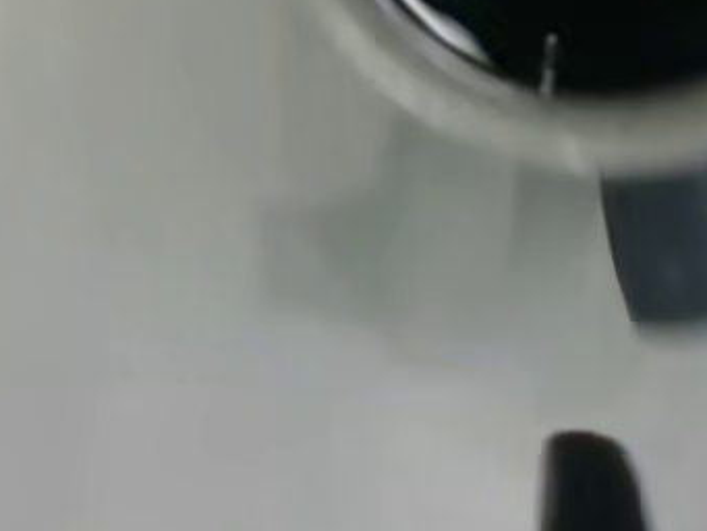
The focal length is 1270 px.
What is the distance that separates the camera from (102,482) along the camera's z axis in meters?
0.296

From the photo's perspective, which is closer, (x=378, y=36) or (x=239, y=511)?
(x=378, y=36)

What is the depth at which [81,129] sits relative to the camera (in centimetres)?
26.6

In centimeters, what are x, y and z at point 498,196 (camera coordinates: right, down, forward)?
(3.0, -1.4, 25.7)

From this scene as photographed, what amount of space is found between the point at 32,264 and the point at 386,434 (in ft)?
0.281

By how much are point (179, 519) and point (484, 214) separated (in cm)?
10.3

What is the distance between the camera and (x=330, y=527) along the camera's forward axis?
29.1cm

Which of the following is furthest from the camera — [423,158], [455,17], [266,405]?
[266,405]

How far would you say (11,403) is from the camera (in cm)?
29.2

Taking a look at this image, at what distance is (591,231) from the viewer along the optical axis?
0.257 meters

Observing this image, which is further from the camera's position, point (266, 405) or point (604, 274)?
point (266, 405)

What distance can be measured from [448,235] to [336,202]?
0.024 m

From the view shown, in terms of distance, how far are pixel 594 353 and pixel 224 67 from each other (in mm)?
97

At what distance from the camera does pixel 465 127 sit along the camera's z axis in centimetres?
25.0

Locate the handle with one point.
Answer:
(668, 243)

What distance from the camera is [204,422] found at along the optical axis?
286 mm

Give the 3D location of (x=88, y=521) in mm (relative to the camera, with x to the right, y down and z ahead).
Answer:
(-62, 60, 300)

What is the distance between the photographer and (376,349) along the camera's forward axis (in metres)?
0.274
